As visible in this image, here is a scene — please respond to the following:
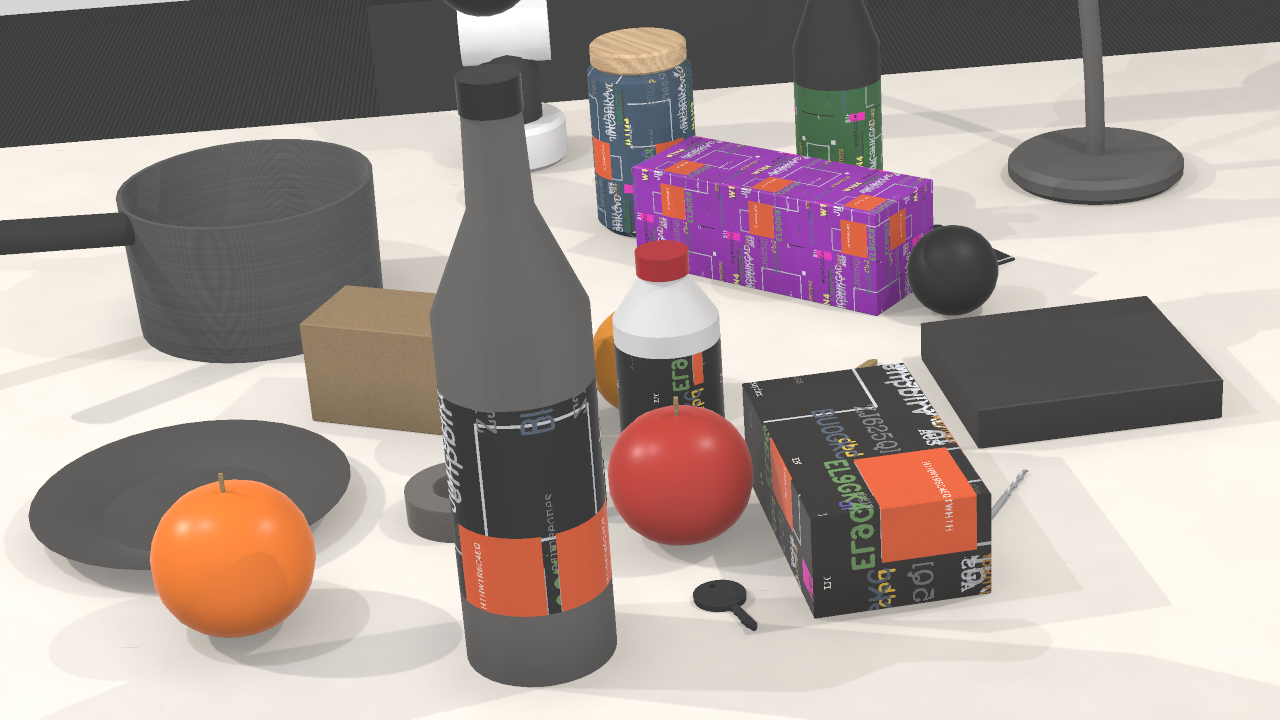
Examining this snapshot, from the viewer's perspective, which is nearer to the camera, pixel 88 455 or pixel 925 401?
pixel 925 401

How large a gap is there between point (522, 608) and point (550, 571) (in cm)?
2.4

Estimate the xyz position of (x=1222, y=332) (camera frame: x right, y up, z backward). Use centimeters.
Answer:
(36.5, 1.7, -147.3)

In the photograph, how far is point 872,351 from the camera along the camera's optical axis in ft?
4.858

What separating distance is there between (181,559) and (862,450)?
1.160ft

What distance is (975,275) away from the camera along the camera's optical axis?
1.490 m

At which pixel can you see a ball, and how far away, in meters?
[952, 270], 1.487 meters

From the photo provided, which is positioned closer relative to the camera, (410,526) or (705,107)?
(410,526)

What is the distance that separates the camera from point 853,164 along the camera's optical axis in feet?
5.300

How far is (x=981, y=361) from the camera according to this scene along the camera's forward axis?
1.397 metres

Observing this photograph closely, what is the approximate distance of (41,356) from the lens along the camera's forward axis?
155.9 centimetres

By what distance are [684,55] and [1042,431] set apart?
0.440m

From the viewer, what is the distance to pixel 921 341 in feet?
4.783

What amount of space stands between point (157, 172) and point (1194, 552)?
2.503 ft

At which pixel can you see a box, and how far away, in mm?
[867, 490], 1188 mm

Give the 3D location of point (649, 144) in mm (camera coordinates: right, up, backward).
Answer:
(7, 151, -1647)

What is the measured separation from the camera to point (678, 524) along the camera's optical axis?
4.052 feet

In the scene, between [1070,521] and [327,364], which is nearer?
[1070,521]

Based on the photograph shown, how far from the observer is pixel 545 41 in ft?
5.862
